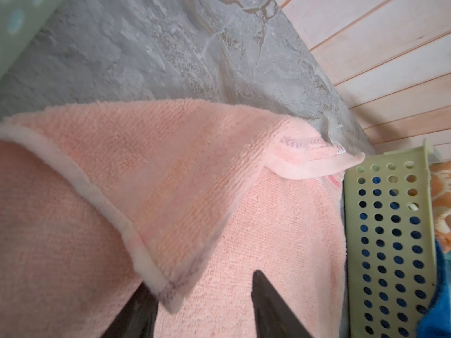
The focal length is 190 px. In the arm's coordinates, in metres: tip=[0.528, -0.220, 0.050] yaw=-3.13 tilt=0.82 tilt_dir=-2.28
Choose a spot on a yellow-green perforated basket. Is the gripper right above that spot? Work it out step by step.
Yellow-green perforated basket: pixel (387, 234)
Spot straight below the gripper: (180, 269)
Gap right in the image ≈ 0.266 m
Gap up in the image ≈ -0.004 m
Image right, in the arm's axes = (cos(yaw), sin(yaw)) = (cos(-3.13), sin(-3.13)) = (-1.000, -0.012)
Image up, in the arm's axes = (-sin(yaw), cos(yaw)) = (0.012, -1.000)
Move = gap right × image right + gap up × image up = 0.266 × (-1.000, -0.012) + (-0.004) × (0.012, -1.000) = (-0.266, 0.001) m
New position = tip + move = (0.528, -0.220) + (-0.266, 0.001) = (0.262, -0.219) m
Length of the move = √((-0.266)² + 0.001²) = 0.266 m
Lined up (within 0.02 m)? 0.266 ≥ 0.02, so no
